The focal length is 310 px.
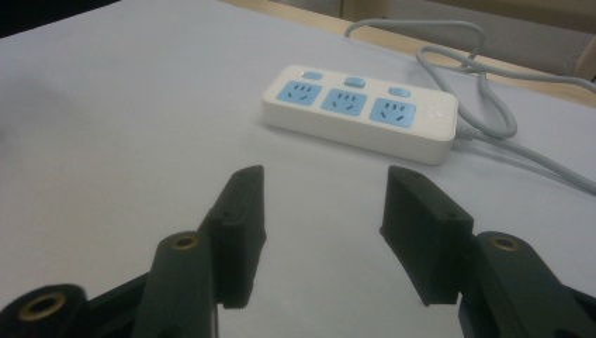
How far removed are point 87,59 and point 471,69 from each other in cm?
48.7

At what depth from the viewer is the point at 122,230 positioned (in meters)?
0.218

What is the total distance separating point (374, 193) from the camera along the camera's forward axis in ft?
0.769

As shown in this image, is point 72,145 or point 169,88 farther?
point 169,88

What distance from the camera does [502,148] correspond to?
0.817ft

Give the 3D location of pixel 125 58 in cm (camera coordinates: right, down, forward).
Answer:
(-22.5, -14.5, 39.8)

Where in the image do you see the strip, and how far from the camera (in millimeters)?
(359, 111), 257 millimeters

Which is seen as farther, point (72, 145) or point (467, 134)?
point (72, 145)

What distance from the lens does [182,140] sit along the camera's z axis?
0.284 meters

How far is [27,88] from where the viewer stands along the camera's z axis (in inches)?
13.93

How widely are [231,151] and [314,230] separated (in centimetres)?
10.8

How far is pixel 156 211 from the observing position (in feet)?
0.750

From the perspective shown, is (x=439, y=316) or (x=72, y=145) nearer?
(x=439, y=316)

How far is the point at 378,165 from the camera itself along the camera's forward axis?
0.255 metres

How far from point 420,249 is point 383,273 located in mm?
125

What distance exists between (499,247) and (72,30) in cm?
59.8

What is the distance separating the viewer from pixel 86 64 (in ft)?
1.281

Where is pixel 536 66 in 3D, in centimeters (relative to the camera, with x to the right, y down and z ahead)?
(127.1, -54.2, 161.4)
